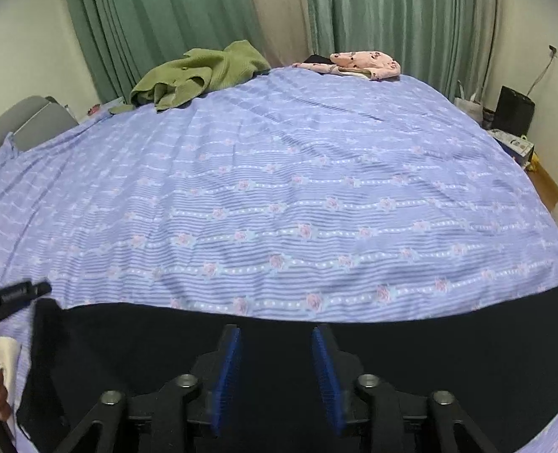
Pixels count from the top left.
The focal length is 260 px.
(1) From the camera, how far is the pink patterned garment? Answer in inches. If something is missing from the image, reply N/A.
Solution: The pink patterned garment sits about 34.8 inches away.
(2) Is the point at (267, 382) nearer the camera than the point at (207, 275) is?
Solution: Yes.
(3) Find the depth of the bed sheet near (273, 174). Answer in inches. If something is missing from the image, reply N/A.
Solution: I'd say 17.1 inches.
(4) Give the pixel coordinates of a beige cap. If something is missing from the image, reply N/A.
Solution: N/A
